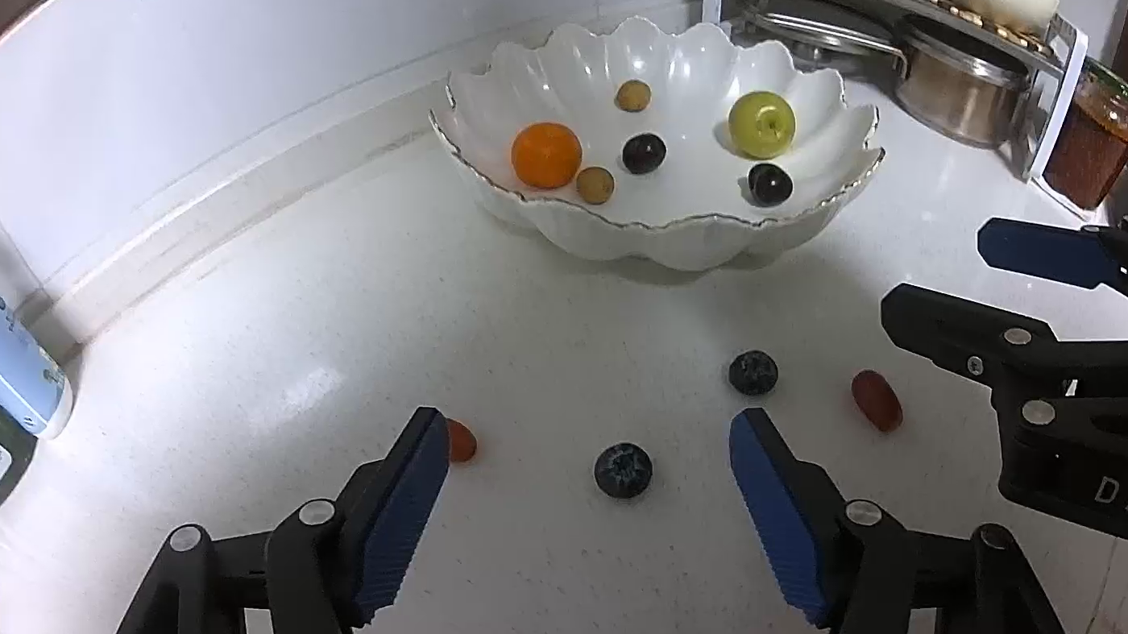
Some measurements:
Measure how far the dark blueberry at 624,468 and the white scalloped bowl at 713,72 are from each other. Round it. ~0.33 m.
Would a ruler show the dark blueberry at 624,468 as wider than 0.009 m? Yes.
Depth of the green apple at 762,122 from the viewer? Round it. ~0.31 m.
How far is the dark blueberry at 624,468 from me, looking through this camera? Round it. ~0.18 m.
